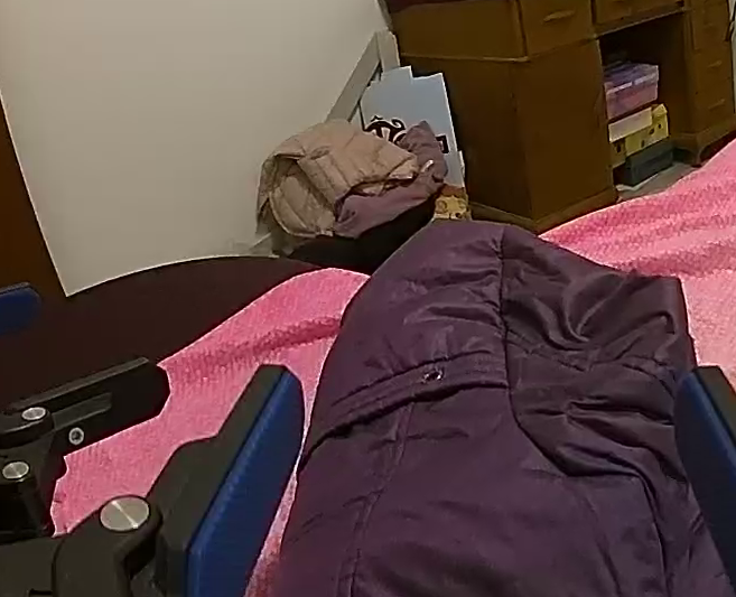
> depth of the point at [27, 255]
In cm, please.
165.5 cm
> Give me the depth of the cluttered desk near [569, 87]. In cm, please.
170.4 cm
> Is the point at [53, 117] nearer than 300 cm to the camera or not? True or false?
true
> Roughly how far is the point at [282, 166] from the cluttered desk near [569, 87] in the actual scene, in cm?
79.3 cm
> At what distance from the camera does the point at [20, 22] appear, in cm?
150.3 cm
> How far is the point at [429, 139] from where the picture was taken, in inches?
73.8 in
